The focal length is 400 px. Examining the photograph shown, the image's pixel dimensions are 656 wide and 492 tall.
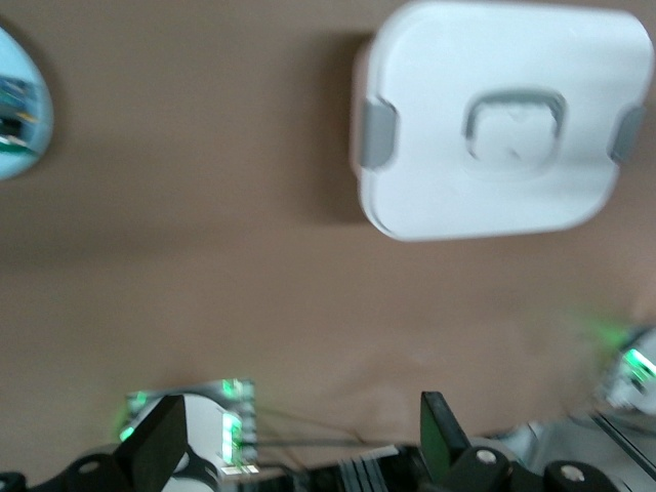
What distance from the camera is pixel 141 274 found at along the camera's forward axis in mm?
554

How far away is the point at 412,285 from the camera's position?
677 millimetres

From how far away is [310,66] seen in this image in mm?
492

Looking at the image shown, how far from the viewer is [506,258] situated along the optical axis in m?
0.702

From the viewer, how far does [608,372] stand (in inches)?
36.55

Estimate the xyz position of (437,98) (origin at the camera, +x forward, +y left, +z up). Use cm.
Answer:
(39.6, -10.6, 15.2)

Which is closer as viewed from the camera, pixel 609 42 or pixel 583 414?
pixel 609 42

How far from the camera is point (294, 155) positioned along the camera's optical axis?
53.5 centimetres

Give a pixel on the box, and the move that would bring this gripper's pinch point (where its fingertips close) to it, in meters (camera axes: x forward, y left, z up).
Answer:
(502, 205), offset (0.311, -0.216, 0.116)

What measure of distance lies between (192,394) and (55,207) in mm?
355

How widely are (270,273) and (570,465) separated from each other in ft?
1.732

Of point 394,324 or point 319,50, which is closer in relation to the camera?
point 319,50

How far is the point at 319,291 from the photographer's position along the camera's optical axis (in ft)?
2.088

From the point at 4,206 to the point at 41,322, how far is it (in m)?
0.169

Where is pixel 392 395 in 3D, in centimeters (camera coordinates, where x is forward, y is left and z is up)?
(78.1, -12.0, -28.5)

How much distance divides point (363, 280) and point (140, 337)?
0.353 m

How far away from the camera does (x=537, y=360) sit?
845 millimetres

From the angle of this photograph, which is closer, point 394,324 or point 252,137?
point 252,137
